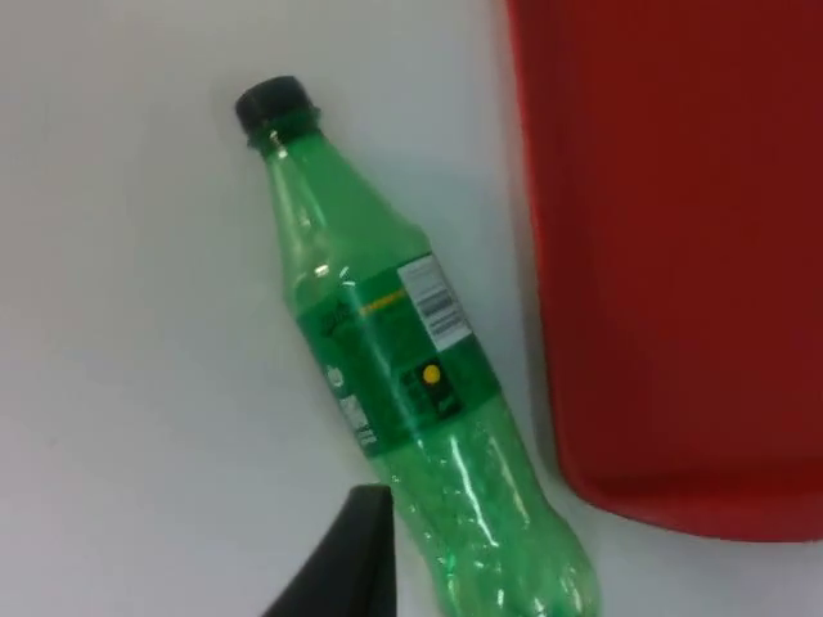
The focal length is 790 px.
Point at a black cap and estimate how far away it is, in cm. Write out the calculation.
Location: (278, 97)
Endpoints: (238, 115), (304, 90)
Span in the image = √((304 − 238)² + (115 − 90)²) = 71 px
Real span ≈ 2.8 cm
Distance = focal length × real span ÷ span in the image = 790 × 2.8 ÷ 71 = 31.2 cm
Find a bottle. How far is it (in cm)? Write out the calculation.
Location: (369, 298)
Endpoints: (335, 395), (469, 328)
Span in the image = √((469 − 335)² + (395 − 328)²) = 150 px
Real span ≈ 5.7 cm
Distance = focal length × real span ÷ span in the image = 790 × 5.7 ÷ 150 = 30.0 cm
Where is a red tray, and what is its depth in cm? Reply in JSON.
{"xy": [673, 112], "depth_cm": 40.3}
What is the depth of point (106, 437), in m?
0.299
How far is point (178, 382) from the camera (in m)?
0.310
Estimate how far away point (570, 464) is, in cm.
34.5
